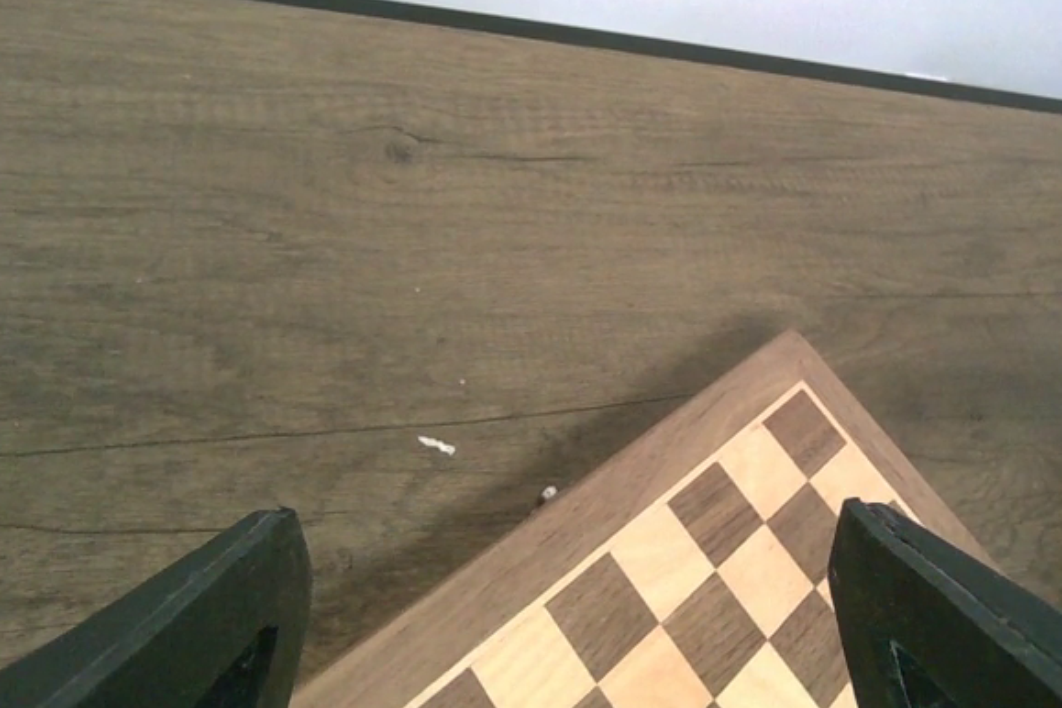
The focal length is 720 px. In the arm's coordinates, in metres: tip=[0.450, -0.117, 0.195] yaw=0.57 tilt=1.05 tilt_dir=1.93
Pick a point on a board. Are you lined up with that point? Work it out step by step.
Board: pixel (692, 617)
Where the gripper would land if it went straight down: (403, 668)
Offset right in the picture: about 0.099 m
Offset up in the picture: about 0.019 m
Picture right, in the arm's axes = (cos(yaw), sin(yaw)) = (cos(0.57), sin(0.57)) = (0.842, 0.540)
Picture up, in the arm's axes = (-sin(yaw), cos(yaw)) = (-0.540, 0.842)
Move = offset right * picture right + offset up * picture up = 0.099 * (0.842, 0.540) + 0.019 * (-0.540, 0.842) = (0.073, 0.069) m
Goal = tip + move = (0.450, -0.117) + (0.073, 0.069) = (0.523, -0.048) m
Distance to move = sqrt(0.073^2 + 0.069^2) = 0.100 m
Lined up (within 0.02 m)? 0.100 >= 0.02, so no
